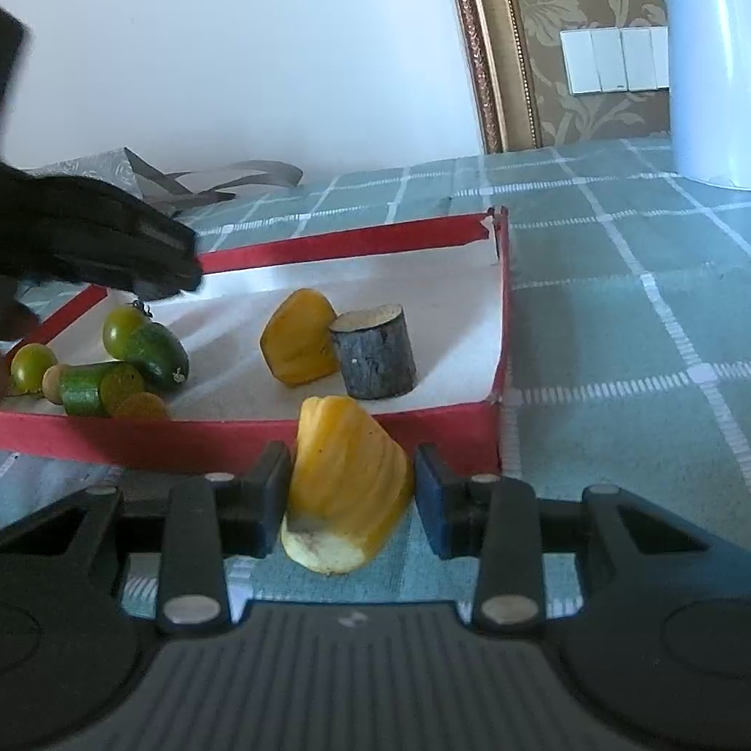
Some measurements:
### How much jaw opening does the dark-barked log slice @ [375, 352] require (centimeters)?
3.4 cm.

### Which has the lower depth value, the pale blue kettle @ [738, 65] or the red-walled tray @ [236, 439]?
The red-walled tray.

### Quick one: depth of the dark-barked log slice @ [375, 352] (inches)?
9.2 in.

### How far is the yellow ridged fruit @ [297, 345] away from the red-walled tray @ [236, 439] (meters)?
0.069 m.

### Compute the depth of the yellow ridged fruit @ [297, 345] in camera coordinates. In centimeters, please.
25.5 cm.

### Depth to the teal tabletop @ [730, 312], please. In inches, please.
9.3 in.

